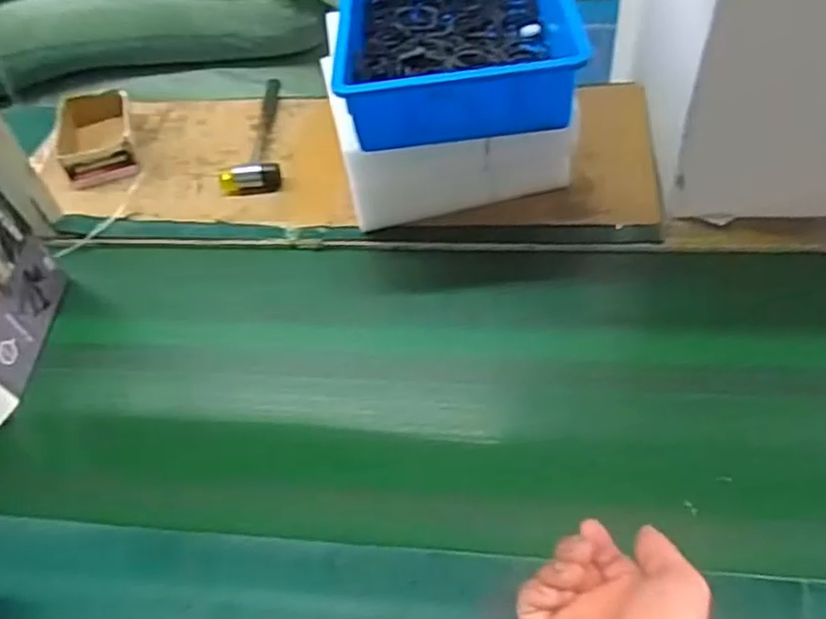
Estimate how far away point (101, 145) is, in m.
1.012
